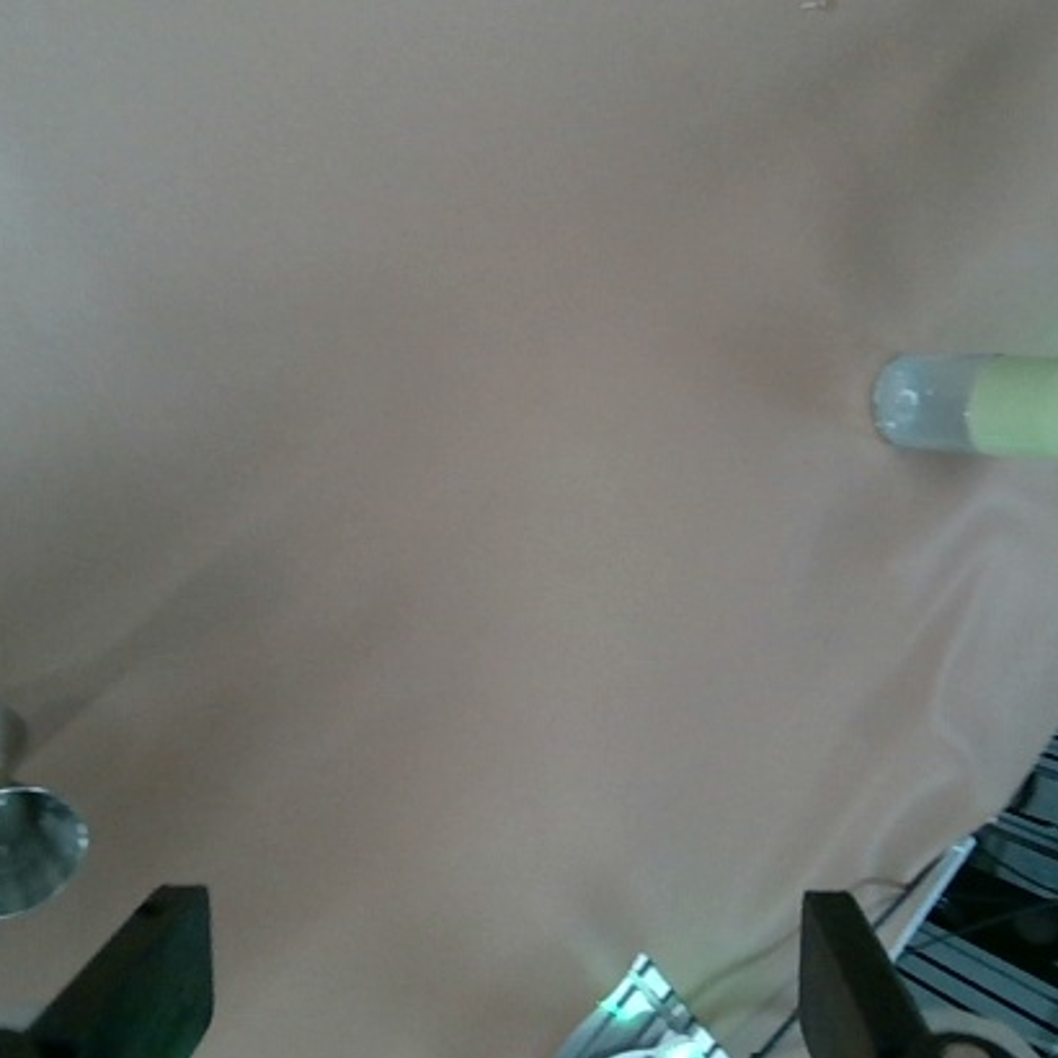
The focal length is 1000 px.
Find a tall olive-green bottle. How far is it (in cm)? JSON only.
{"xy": [1054, 403], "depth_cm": 65.1}
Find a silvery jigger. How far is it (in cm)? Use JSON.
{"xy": [1, 821], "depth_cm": 36.1}
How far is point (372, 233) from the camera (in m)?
0.511
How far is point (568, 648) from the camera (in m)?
0.628
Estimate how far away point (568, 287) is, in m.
0.587
